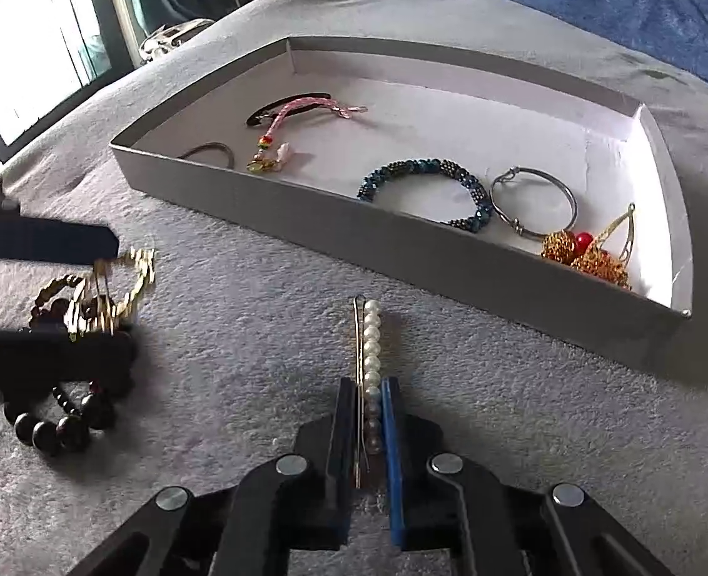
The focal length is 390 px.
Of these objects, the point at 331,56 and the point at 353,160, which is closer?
the point at 353,160

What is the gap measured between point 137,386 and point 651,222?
0.792ft

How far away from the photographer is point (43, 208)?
22.4 centimetres

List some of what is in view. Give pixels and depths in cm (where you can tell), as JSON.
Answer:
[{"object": "pearl hair clip", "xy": [369, 364], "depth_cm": 12.6}, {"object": "silver bangle", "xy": [535, 198]}, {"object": "grey bed cover", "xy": [556, 451], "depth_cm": 10.4}, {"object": "pink cord bracelet", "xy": [279, 118]}, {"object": "grey tray", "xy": [431, 257], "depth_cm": 13.0}, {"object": "blue bead bracelet", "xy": [425, 188]}]

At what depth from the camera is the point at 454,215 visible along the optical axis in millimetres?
172

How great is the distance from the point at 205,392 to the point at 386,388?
66 millimetres

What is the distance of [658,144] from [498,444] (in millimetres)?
190

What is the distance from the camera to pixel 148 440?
116mm

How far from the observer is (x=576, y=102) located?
21.2 centimetres

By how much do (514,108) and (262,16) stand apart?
1.418 ft

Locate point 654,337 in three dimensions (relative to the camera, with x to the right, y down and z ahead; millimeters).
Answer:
(101, 16, 100)

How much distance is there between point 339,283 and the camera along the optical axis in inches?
6.04

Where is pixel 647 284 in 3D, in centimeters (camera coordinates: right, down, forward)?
(12.5, -0.2, 12.9)

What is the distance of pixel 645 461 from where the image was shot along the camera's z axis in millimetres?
95

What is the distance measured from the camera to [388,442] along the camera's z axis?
8.9 cm

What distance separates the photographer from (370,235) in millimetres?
136

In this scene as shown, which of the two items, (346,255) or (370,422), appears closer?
(370,422)

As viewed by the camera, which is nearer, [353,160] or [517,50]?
[353,160]
